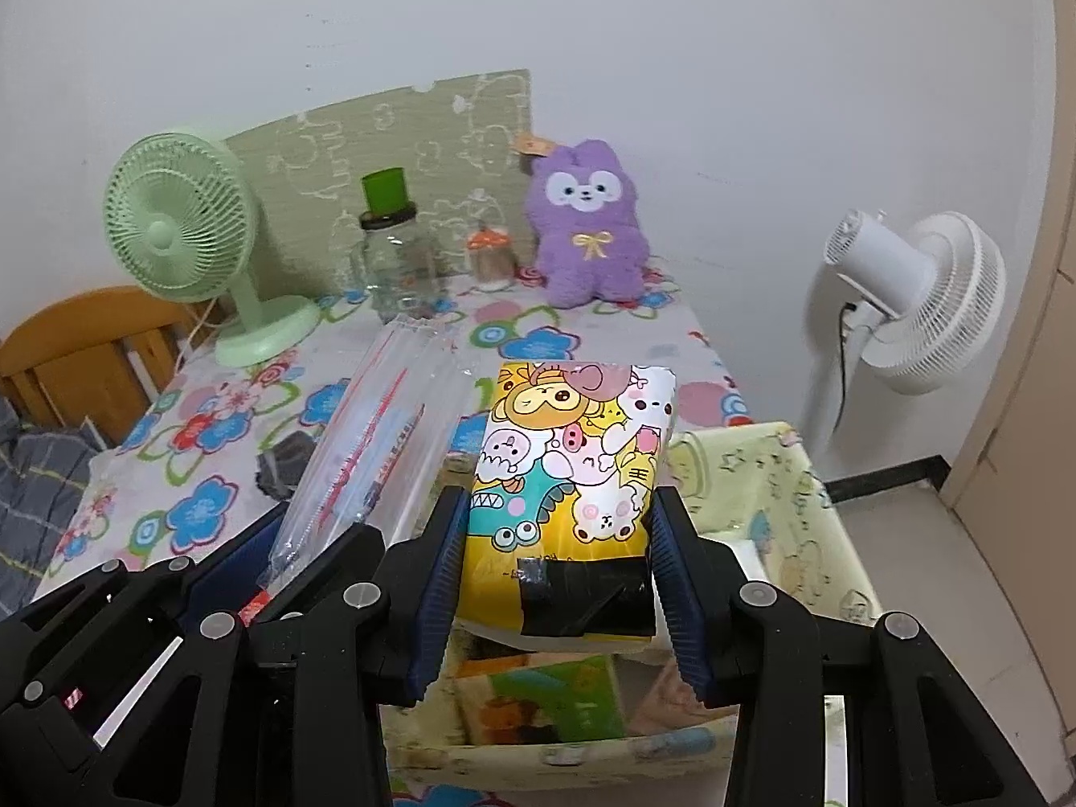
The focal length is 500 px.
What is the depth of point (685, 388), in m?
0.44
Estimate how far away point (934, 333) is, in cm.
50.3
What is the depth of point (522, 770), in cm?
12.3
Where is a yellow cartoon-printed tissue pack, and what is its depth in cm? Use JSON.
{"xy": [564, 476], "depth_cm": 11.4}
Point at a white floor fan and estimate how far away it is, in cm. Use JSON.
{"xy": [930, 287], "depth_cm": 53.0}
